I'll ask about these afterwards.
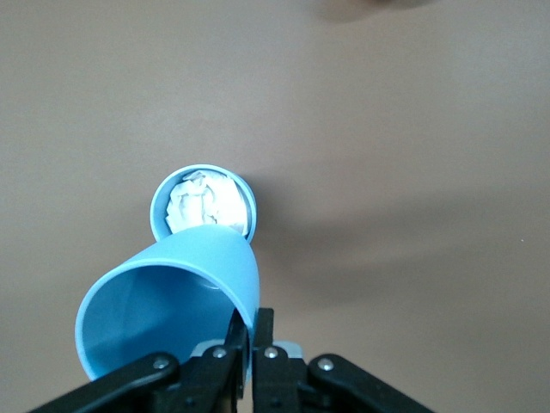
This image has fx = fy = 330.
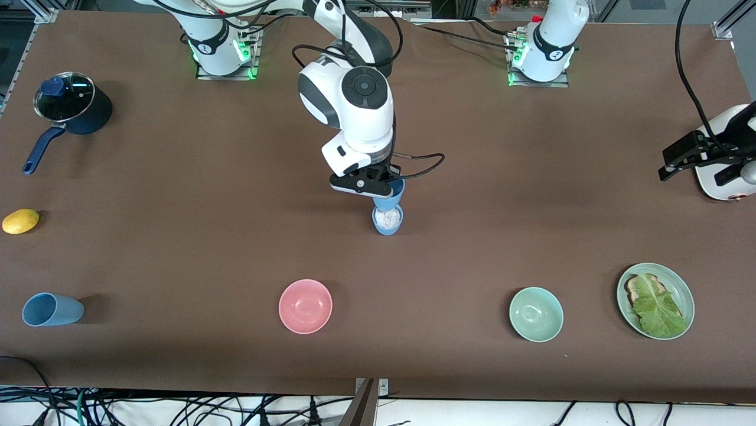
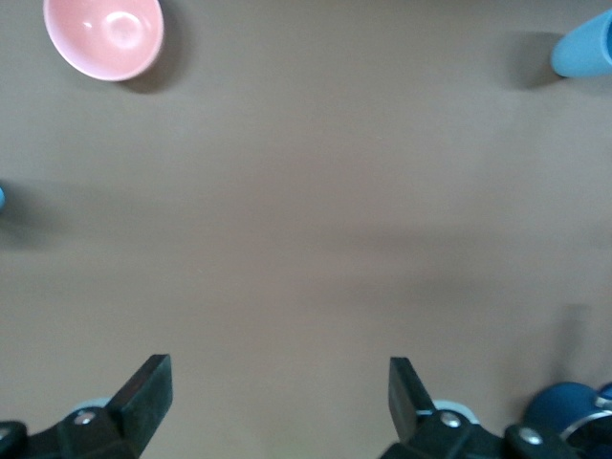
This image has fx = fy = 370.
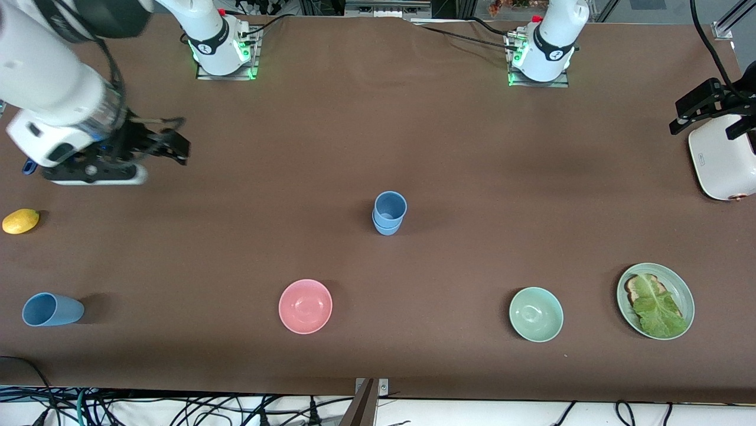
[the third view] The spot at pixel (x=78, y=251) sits 553 millimeters from the camera.
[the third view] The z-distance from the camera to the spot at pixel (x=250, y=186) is 547 millimeters.
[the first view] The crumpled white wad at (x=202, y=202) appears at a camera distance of 282 millimeters.
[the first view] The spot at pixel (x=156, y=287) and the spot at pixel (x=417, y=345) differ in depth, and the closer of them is the spot at pixel (x=156, y=287).
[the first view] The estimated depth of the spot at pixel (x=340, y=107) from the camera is 339 millimeters.
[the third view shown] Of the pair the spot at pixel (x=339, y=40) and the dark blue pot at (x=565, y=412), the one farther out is the dark blue pot at (x=565, y=412).
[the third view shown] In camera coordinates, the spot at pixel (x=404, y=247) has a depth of 582 millimeters.
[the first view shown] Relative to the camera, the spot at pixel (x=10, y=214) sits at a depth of 354 millimeters.
